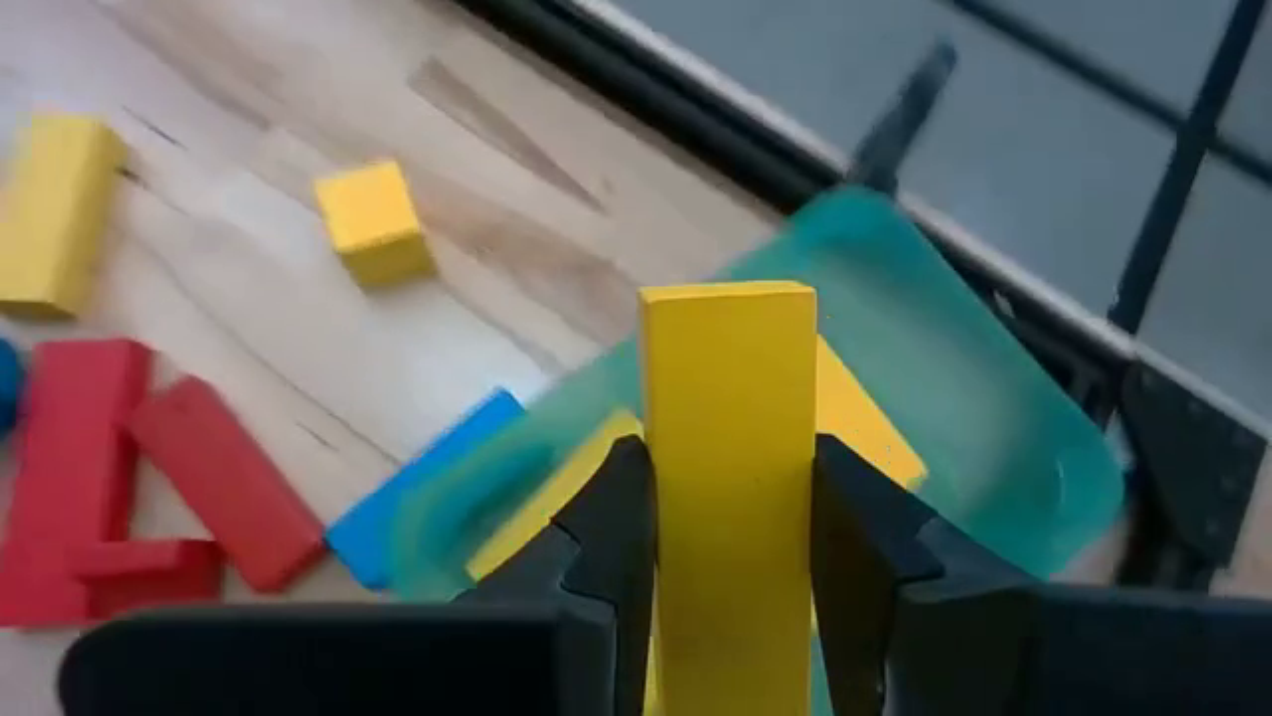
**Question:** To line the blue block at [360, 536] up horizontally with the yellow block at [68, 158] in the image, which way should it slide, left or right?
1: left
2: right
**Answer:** 1

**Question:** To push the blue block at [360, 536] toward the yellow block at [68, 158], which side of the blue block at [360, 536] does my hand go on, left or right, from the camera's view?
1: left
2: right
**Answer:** 2

